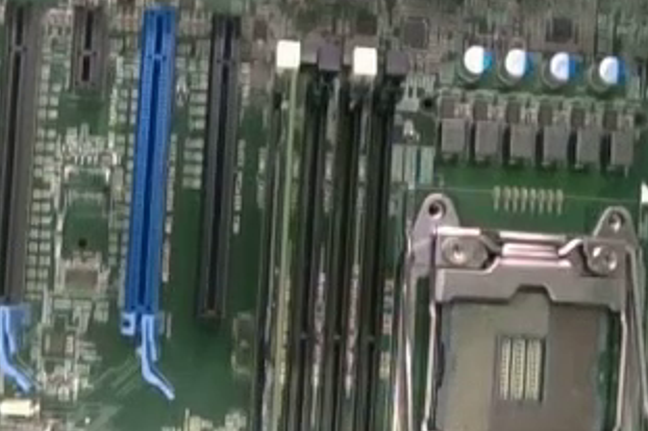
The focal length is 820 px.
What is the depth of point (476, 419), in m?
0.248
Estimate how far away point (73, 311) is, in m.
0.249
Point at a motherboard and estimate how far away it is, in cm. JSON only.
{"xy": [336, 215], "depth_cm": 25.0}
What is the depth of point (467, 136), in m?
0.251
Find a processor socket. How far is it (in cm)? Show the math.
Pixel: (517, 330)
Opposite edges: (397, 364), (642, 372)
Apparent span = √((642 - 397)² + (372 - 364)²) = 245 px
Real span ≈ 7.6 cm
Distance = focal length · real span / apparent span = 820 · 7.6 / 245 = 25.4 cm
